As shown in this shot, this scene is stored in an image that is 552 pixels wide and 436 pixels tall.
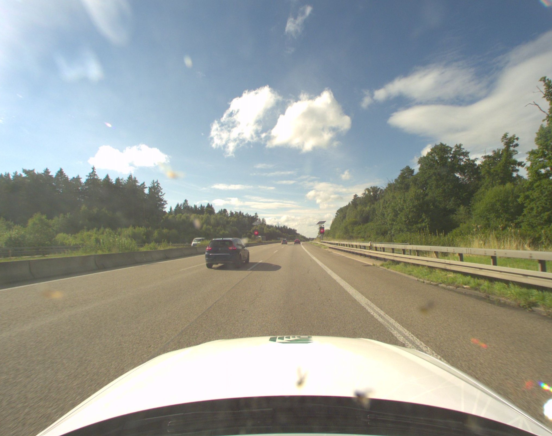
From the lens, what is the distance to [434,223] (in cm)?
5110

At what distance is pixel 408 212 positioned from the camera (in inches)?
2103

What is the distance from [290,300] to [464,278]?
18.2 ft

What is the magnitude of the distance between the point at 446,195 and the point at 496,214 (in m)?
27.9

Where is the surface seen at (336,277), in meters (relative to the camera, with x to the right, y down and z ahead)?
(2.39, 2.33, 10.01)

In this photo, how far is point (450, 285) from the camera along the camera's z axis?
7624mm

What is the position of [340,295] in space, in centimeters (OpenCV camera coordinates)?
(178, 210, 697)

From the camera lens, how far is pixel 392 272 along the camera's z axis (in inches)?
440

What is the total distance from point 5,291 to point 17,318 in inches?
183

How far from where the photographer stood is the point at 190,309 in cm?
580

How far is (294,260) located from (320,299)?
1280cm

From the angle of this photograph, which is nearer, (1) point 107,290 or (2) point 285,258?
(1) point 107,290

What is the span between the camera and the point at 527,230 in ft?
122

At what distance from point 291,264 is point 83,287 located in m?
10.0

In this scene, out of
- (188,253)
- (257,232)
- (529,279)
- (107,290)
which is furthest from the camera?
(257,232)

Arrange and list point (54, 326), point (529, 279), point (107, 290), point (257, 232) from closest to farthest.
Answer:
point (54, 326) < point (529, 279) < point (107, 290) < point (257, 232)

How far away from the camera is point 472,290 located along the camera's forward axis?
691 cm

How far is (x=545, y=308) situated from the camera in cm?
492

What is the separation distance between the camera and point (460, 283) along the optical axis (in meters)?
7.47

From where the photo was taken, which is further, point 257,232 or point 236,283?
point 257,232

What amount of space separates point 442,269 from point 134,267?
16.0m

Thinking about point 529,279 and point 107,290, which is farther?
point 107,290

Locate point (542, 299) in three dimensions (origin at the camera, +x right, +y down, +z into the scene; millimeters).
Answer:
(5693, 1711, 5262)
